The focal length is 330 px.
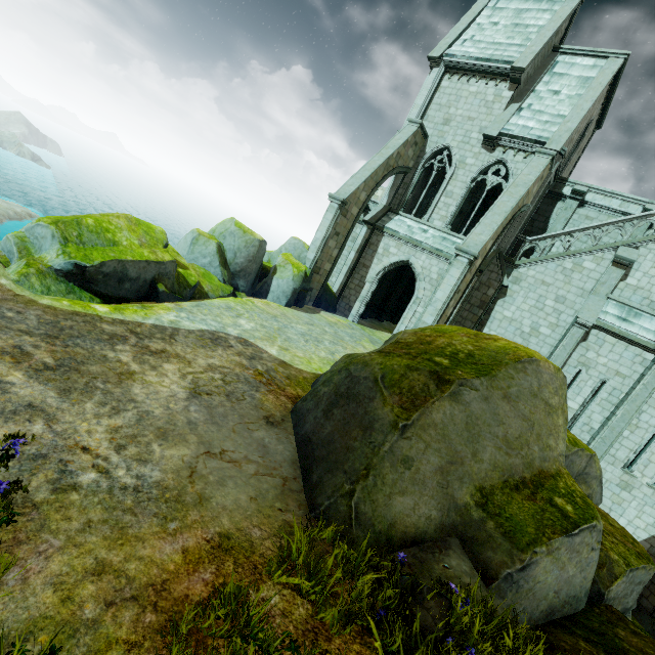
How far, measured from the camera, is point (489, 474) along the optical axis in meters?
5.43

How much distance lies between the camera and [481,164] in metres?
17.8

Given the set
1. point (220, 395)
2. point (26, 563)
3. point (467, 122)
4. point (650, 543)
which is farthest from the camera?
point (467, 122)

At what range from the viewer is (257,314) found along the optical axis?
12188 millimetres

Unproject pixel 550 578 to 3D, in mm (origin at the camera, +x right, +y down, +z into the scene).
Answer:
(3242, 3659, 4770)

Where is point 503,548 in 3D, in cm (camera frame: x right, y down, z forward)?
(245, 308, 457)

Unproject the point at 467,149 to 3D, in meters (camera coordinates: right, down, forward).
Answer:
(7.78, -9.89, 18.23)

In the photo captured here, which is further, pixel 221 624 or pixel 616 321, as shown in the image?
pixel 616 321

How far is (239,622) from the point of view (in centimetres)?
266

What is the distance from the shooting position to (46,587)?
2490 mm

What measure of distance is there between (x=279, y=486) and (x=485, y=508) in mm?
3164

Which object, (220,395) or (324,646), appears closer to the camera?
(324,646)

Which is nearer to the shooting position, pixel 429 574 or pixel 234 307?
pixel 429 574

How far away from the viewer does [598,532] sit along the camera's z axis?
5.31m

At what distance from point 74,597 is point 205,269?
453 inches

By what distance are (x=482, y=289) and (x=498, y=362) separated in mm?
12475

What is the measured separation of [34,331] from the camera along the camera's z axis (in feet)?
17.6

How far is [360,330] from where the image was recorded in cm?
1939

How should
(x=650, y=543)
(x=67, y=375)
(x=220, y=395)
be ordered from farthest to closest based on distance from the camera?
(x=650, y=543) → (x=220, y=395) → (x=67, y=375)

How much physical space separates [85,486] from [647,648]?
808cm

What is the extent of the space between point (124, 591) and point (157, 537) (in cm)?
57

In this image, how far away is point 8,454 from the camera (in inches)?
129

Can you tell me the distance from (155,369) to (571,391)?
17.2m
